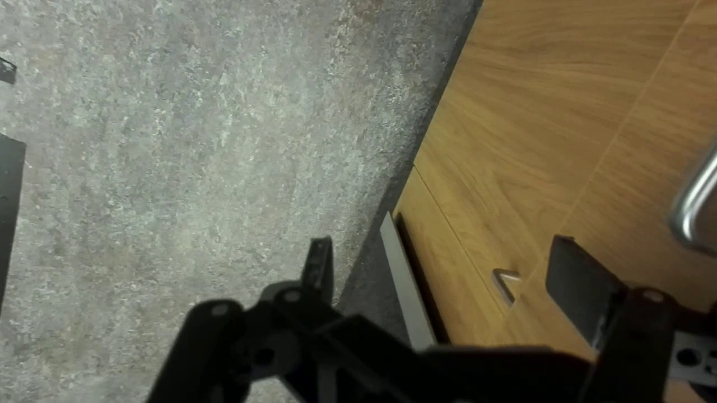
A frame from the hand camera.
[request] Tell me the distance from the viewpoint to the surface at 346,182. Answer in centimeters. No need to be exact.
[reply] around 96 cm
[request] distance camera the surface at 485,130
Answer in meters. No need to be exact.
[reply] around 0.56 m
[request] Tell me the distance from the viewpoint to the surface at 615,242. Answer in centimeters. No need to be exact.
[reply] around 30 cm
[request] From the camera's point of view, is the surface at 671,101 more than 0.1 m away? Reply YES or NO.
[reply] YES
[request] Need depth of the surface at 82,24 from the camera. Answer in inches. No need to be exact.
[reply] around 31 in
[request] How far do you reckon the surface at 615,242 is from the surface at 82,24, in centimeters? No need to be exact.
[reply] around 94 cm
